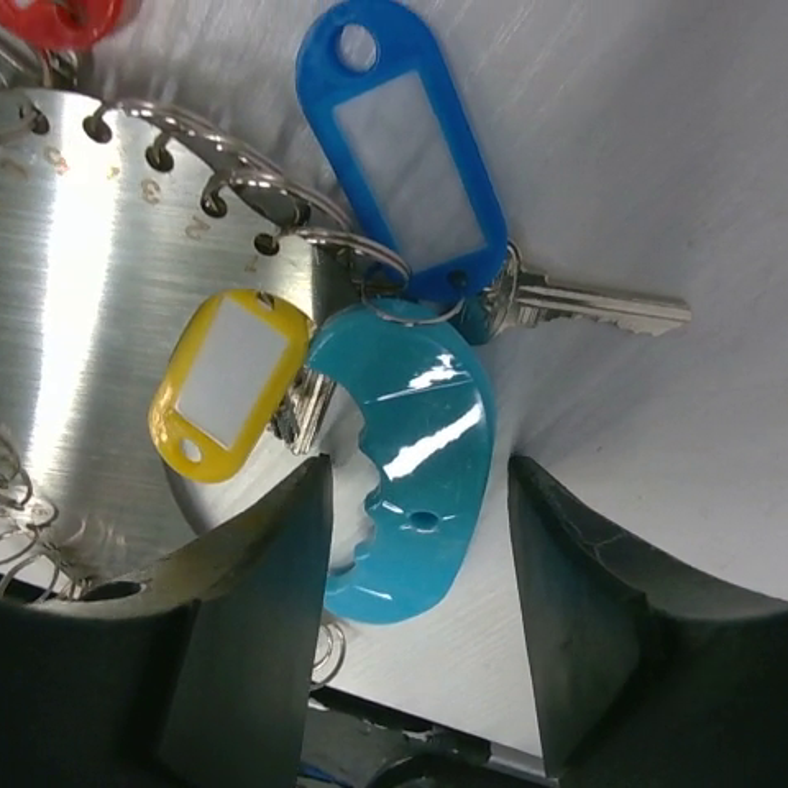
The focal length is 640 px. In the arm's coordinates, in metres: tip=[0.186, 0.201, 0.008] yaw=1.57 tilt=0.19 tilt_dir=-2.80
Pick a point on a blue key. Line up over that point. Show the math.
Blue key: pixel (386, 115)
Going straight down, the gripper lands at: (420, 468)
Gap right in the picture ≈ -0.005 m
Gap up in the picture ≈ 0.080 m
Picture right, in the arm's axes = (cos(yaw), sin(yaw)) = (cos(1.57), sin(1.57)) = (0.001, 1.000)
Picture up, in the arm's axes = (-sin(yaw), cos(yaw)) = (-1.000, 0.001)
Move = gap right · picture right + gap up · picture up = -0.005 · (0.001, 1.000) + 0.080 · (-1.000, 0.001) = (-0.080, -0.005) m
New position = tip + move = (0.186, 0.201) + (-0.080, -0.005) = (0.106, 0.196) m
Length of the move = √((-0.080)² + (-0.005)²) = 0.080 m
Lined up to begin with (within 0.02 m)? 0.080 ≥ 0.02, so no
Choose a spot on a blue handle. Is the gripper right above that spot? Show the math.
Blue handle: pixel (419, 384)
Going straight down, the gripper lands at: (420, 468)
Gap right in the picture ≈ 0.001 m
Gap up in the picture ≈ 0.036 m
Picture right, in the arm's axes = (cos(yaw), sin(yaw)) = (cos(1.57), sin(1.57)) = (0.001, 1.000)
Picture up, in the arm's axes = (-sin(yaw), cos(yaw)) = (-1.000, 0.001)
Move = gap right · picture right + gap up · picture up = 0.001 · (0.001, 1.000) + 0.036 · (-1.000, 0.001) = (-0.036, 0.001) m
New position = tip + move = (0.186, 0.201) + (-0.036, 0.001) = (0.150, 0.202) m
Length of the move = √((-0.036)² + 0.001²) = 0.036 m
Lined up (within 0.02 m)? 0.036 ≥ 0.02, so no
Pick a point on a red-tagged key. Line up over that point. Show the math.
Red-tagged key: pixel (46, 23)
Going straight down, the gripper lands at: (420, 468)
Gap right in the picture ≈ -0.051 m
Gap up in the picture ≈ 0.092 m
Picture right, in the arm's axes = (cos(yaw), sin(yaw)) = (cos(1.57), sin(1.57)) = (0.001, 1.000)
Picture up, in the arm's axes = (-sin(yaw), cos(yaw)) = (-1.000, 0.001)
Move = gap right · picture right + gap up · picture up = -0.051 · (0.001, 1.000) + 0.092 · (-1.000, 0.001) = (-0.092, -0.051) m
New position = tip + move = (0.186, 0.201) + (-0.092, -0.051) = (0.094, 0.150) m
Length of the move = √((-0.092)² + (-0.051)²) = 0.105 m
Lined up to begin with (within 0.02 m)? 0.105 ≥ 0.02, so no
